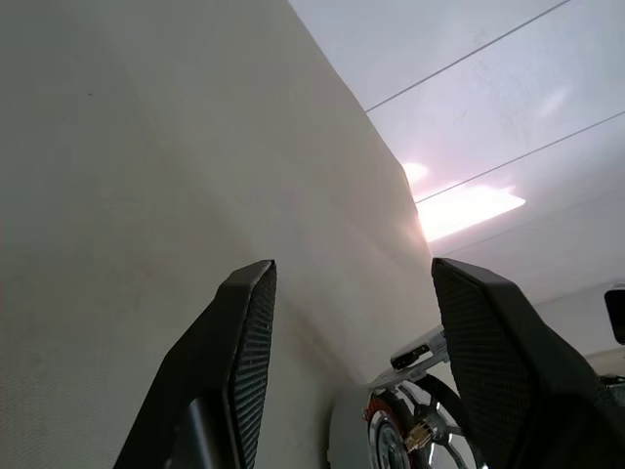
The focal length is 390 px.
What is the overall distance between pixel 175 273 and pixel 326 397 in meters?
0.130

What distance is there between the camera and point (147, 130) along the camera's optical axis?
0.198 m

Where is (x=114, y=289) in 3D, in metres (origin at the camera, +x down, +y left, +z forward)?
(0.021, 0.075, 0.144)

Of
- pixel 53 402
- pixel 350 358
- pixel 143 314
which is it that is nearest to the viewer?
pixel 53 402

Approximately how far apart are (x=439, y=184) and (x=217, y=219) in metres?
0.761

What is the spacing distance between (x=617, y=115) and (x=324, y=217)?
81.5 cm

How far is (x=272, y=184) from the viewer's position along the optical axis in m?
0.296

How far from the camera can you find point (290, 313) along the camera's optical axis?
0.243 metres

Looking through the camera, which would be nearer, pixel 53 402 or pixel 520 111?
pixel 53 402

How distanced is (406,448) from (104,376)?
0.174 meters

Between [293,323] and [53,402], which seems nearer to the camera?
[53,402]

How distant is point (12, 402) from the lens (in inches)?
4.09

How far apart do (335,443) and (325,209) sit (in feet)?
0.706

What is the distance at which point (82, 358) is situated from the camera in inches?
4.85

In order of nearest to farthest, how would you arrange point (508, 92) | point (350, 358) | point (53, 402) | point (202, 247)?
point (53, 402)
point (202, 247)
point (350, 358)
point (508, 92)

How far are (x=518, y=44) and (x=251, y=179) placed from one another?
2.105ft

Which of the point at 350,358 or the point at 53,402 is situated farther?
the point at 350,358

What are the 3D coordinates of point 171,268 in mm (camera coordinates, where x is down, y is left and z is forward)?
(15, 64, 172)

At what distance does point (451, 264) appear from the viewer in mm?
94

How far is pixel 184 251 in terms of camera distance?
18.4cm

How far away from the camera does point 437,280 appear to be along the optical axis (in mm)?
102

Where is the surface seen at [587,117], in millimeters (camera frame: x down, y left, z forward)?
(-251, -585, 800)

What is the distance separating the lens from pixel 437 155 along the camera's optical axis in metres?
0.835
